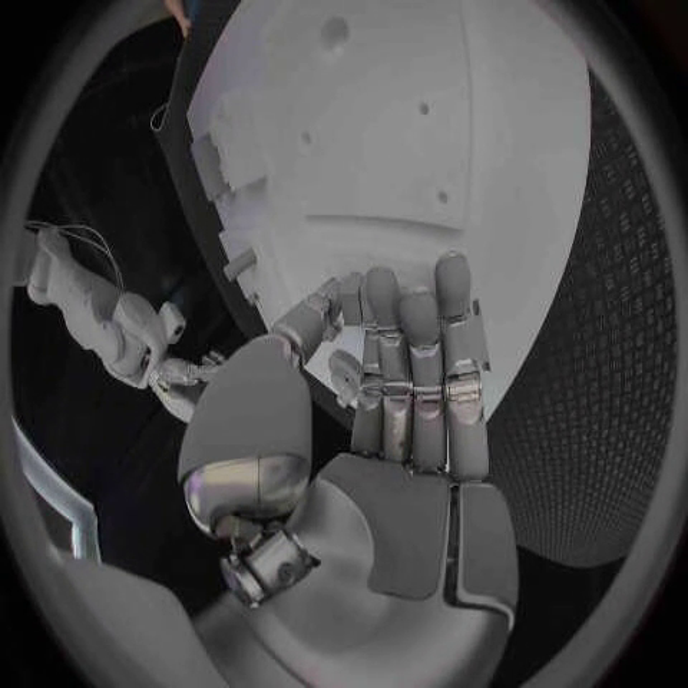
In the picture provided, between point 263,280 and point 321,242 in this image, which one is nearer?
point 321,242

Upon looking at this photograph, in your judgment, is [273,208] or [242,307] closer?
[273,208]

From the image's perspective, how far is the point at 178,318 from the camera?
0.878ft

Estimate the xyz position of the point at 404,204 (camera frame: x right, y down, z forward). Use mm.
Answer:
(27, -54, 81)

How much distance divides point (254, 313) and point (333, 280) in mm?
321

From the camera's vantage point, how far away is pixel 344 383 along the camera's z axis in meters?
0.22

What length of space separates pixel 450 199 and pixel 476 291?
43 millimetres

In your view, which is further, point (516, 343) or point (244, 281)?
point (244, 281)

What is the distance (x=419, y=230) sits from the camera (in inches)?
3.61

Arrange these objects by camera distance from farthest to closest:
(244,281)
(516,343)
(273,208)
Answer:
(244,281), (273,208), (516,343)

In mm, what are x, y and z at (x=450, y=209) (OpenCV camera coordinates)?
(45, -47, 70)

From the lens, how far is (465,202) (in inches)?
2.55

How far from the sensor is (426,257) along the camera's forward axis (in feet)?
0.32

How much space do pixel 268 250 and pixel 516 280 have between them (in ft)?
0.68

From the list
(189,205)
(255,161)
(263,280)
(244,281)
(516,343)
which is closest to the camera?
(516,343)

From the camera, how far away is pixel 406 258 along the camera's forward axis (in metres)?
0.10

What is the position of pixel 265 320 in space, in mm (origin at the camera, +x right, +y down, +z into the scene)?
(-153, -38, 346)

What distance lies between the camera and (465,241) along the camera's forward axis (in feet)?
0.26

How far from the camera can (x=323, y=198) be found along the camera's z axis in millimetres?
108

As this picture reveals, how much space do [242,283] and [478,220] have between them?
31.6cm

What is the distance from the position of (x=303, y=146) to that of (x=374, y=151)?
0.165ft

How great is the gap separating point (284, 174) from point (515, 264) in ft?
0.52

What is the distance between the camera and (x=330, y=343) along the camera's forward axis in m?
0.23
